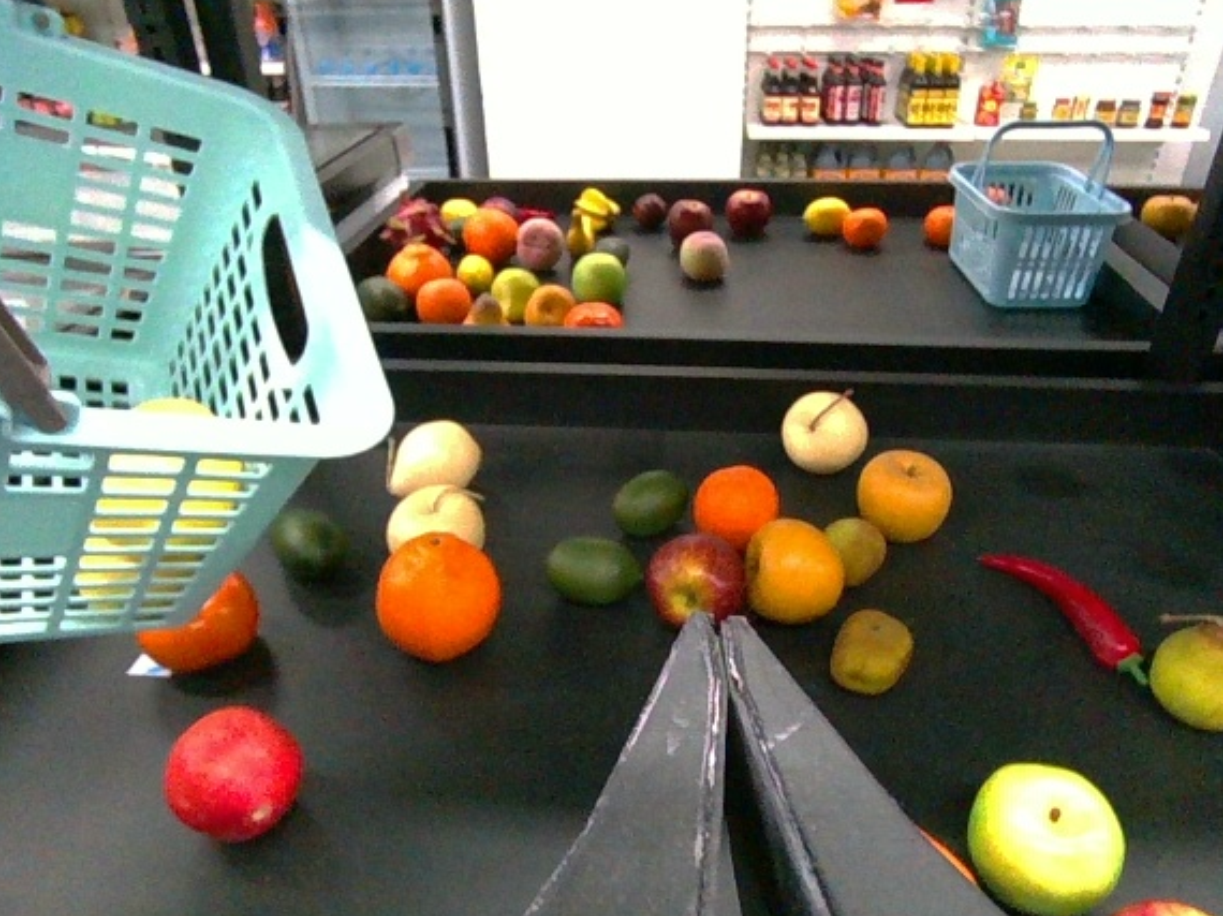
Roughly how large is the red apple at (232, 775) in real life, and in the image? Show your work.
True size ~ 8.1 cm
Edge pixels: (186, 729), (277, 820)
Apparent size = sqrt((277 - 186)**2 + (820 - 729)**2) = 129 px
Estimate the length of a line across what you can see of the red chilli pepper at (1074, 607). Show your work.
True size ~ 14.1 cm
Edge pixels: (1012, 556), (1140, 663)
Apparent size = sqrt((1140 - 1012)**2 + (663 - 556)**2) = 167 px
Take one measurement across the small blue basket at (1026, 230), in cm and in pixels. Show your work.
True size ~ 27.0 cm
Edge pixels: (955, 215), (1131, 215)
Apparent size = 1131 - 955 = 176 px
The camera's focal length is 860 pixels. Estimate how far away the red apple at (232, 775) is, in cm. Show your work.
Distance = focal length * true size / apparent size = 860 * 8.1 / 129 = 54.0 cm
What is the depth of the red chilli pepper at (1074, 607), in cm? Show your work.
Distance = focal length * true size / apparent size = 860 * 14.1 / 167 = 72.6 cm
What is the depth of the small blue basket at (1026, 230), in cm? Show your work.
Distance = focal length * true size / apparent size = 860 * 27.0 / 176 = 131.9 cm
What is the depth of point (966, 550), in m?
0.796
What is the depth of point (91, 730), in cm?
62.1
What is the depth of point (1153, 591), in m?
0.743
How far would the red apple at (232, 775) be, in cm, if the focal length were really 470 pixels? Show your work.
Distance = focal length * true size / apparent size = 470 * 8.1 / 129 = 29.5 cm
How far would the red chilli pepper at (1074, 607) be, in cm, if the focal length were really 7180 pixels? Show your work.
Distance = focal length * true size / apparent size = 7180 * 14.1 / 167 = 606.2 cm
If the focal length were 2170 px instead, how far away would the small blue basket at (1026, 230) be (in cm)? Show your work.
Distance = focal length * true size / apparent size = 2170 * 27.0 / 176 = 332.9 cm
